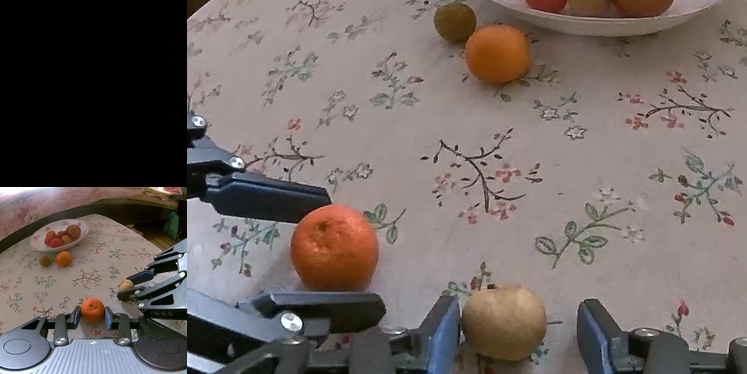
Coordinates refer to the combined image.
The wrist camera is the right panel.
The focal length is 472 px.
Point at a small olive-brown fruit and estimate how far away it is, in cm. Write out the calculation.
Position in the image: (454, 20)
Edge pixels: (440, 36), (469, 6)
Size in pixels = sqrt((469 - 440)**2 + (36 - 6)**2) = 42 px
Real size ~ 2.5 cm
Distance = focal length * real size / size in pixels = 472 * 2.5 / 42 = 28.1 cm
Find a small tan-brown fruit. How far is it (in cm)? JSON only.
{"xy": [503, 321], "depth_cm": 13.5}
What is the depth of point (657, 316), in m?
0.170
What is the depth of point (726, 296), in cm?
17.1
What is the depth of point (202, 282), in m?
0.189
